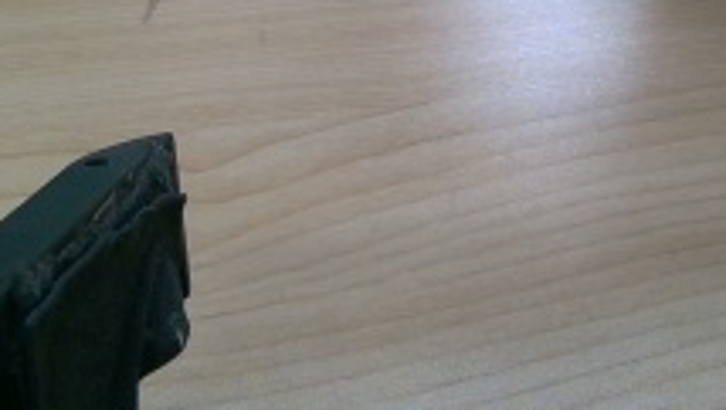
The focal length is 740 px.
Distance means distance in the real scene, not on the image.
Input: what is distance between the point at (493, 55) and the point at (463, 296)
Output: About 7.9cm apart.
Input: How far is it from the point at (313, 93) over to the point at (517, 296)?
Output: It's about 7.9cm.
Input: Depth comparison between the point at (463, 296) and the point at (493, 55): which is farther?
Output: It's the point at (493, 55).
